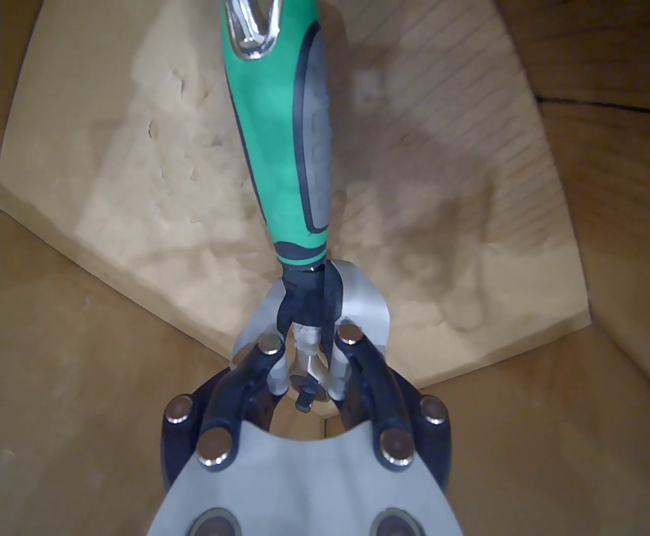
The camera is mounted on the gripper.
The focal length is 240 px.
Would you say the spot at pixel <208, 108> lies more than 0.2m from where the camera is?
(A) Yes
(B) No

B

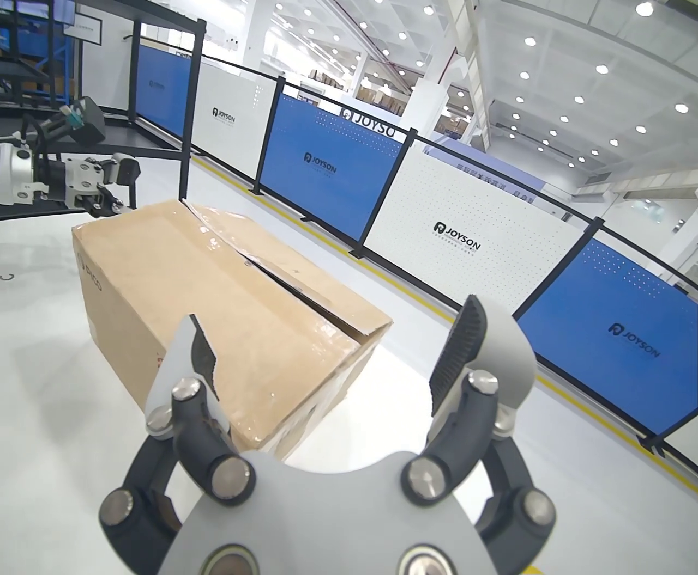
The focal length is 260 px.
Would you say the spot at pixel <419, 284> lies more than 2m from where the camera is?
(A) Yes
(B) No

A

